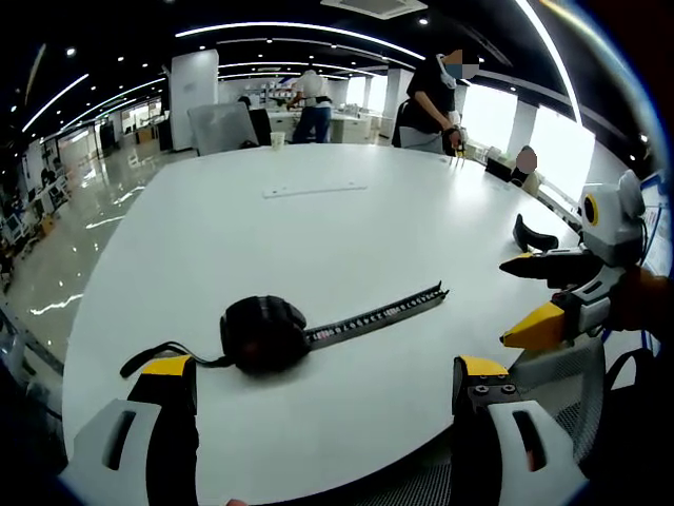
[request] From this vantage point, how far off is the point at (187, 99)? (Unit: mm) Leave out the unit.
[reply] 3078
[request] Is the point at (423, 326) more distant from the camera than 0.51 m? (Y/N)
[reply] N
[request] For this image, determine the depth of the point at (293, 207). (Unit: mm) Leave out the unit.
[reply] 512
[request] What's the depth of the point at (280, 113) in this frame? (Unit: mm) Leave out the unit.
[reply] 2664
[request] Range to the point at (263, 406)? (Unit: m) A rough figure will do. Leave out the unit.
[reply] 0.19
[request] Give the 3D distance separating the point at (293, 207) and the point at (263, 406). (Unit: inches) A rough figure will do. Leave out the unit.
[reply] 17
